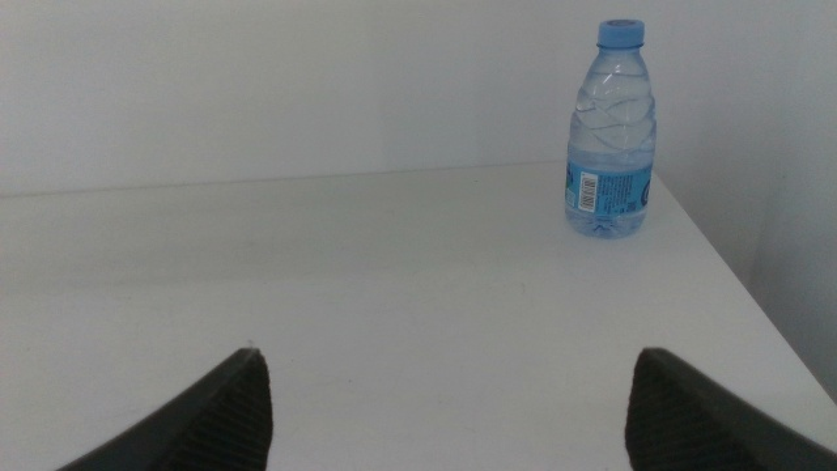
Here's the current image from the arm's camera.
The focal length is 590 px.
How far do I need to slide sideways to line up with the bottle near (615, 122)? right: 13.6cm
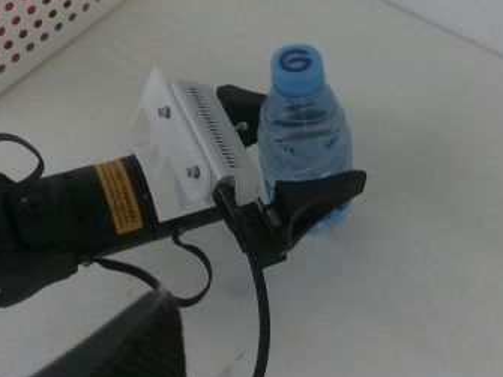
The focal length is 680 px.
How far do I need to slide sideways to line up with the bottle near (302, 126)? left: 4.0cm
